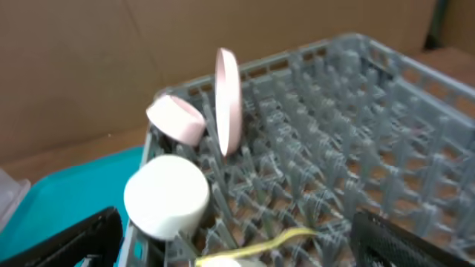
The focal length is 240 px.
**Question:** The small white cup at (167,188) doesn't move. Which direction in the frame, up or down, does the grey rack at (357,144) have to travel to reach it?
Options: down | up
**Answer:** down

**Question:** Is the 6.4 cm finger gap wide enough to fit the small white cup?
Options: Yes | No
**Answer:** No

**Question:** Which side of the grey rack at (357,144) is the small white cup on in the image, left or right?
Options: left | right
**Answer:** left

